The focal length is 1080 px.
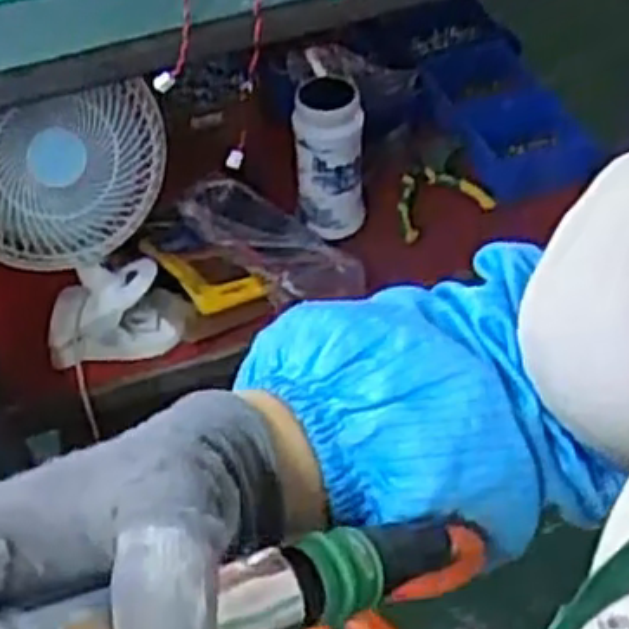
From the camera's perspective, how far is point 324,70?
126.3 cm

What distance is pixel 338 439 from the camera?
1.182 ft

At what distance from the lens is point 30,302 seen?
109.1 cm

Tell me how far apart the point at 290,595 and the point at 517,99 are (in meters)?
1.079

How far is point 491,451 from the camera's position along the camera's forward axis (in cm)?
36.6

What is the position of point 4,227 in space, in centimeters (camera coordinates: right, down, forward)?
(-27.5, -7.7, 94.1)

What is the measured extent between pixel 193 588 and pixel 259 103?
1098 mm

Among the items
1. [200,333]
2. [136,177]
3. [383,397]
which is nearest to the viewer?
[383,397]

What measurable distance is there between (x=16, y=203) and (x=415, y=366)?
64.1 cm

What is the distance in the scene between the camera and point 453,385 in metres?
0.366

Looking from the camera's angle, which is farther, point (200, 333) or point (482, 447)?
point (200, 333)

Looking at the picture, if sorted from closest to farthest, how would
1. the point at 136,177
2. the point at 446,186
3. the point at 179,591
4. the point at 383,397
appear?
1. the point at 179,591
2. the point at 383,397
3. the point at 136,177
4. the point at 446,186

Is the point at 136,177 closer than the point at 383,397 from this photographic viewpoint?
No

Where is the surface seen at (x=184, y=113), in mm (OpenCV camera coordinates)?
(-153, -237, 1253)

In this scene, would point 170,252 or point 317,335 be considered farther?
point 170,252

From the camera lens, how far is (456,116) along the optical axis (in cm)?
126.2

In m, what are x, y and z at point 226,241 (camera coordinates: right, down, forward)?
(-0.090, -0.074, 1.091)

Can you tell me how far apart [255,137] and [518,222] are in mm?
342

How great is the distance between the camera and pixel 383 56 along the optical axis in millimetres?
1288

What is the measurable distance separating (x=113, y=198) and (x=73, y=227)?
0.147 feet

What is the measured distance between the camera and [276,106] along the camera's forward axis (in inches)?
51.88

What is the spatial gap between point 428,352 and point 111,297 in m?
0.737

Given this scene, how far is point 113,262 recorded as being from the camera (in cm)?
108.0
